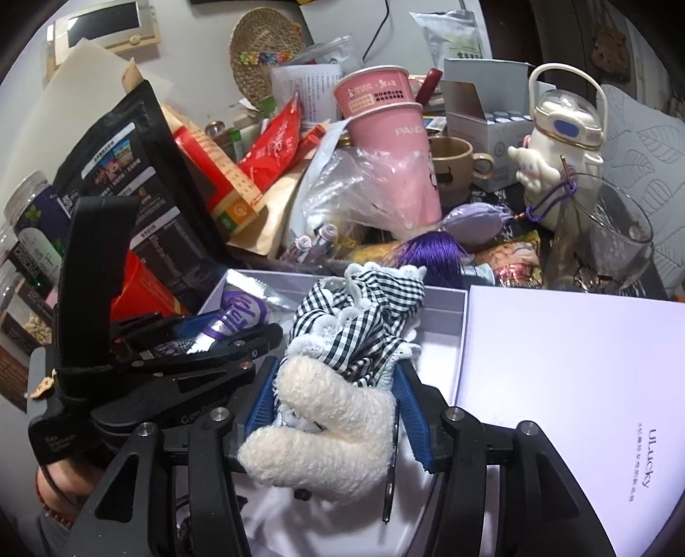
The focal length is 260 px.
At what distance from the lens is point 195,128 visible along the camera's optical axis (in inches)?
7.80

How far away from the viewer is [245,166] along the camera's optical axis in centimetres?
32.3

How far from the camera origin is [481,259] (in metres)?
0.20

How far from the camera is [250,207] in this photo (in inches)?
8.70

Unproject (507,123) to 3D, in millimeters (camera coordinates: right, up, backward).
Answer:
(224, 222, -239)

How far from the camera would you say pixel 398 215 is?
20.7cm

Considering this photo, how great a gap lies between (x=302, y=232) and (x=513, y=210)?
0.27 m

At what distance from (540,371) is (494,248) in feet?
0.42

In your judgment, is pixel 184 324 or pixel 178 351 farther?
pixel 184 324

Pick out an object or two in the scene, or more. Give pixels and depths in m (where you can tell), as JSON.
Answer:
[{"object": "clear plastic bag", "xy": [364, 184]}, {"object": "glass", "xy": [608, 240]}, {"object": "cream kettle toy", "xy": [561, 133]}, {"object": "purple tassel sachet", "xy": [467, 219], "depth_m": 0.182}, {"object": "box lid", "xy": [578, 369]}, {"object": "black pouch", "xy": [129, 180], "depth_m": 0.179}]

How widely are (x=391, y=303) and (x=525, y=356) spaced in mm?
83

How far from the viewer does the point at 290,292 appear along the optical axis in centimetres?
23.3

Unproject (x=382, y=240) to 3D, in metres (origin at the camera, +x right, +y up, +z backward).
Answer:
(0.039, 0.045, -0.221)

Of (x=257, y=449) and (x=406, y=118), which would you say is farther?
(x=406, y=118)

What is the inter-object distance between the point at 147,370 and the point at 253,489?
0.13 metres

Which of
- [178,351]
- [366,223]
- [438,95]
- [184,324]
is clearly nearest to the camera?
[178,351]

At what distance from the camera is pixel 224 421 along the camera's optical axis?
70 mm

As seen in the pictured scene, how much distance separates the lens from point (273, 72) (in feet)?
0.95
